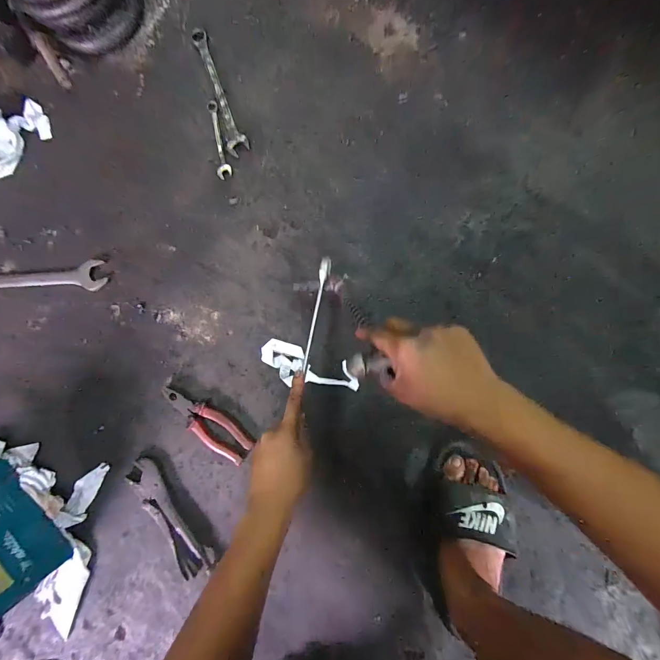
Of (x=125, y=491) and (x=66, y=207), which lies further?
(x=66, y=207)

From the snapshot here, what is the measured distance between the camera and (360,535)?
1.839ft

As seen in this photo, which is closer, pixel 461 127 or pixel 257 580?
pixel 257 580

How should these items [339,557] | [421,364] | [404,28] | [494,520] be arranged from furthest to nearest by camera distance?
[404,28]
[339,557]
[494,520]
[421,364]

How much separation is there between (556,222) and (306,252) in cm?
44.6

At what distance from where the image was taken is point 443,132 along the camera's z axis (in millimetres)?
650

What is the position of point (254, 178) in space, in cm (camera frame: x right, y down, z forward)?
(-15.4, -30.4, 65.9)

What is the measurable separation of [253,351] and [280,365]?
0.197ft

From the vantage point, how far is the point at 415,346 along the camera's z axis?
12.34 inches

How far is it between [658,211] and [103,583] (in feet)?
3.697

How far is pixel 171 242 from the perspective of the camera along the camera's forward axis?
654 millimetres

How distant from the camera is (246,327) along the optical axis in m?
0.620

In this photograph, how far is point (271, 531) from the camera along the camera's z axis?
360 mm

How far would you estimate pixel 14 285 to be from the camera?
648 mm

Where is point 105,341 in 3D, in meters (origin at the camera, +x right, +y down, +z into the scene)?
(-0.451, 0.023, 0.642)

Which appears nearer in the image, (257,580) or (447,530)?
(257,580)

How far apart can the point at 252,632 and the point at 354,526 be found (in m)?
0.281

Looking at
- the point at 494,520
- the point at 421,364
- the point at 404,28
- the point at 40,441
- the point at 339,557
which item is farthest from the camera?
the point at 404,28

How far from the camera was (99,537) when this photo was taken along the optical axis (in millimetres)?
568

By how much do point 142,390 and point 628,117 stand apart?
96.0 centimetres

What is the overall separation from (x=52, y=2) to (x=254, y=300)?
2.387 ft

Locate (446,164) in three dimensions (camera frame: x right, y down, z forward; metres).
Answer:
(0.222, -0.318, 0.637)

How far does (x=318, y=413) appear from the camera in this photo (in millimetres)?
585
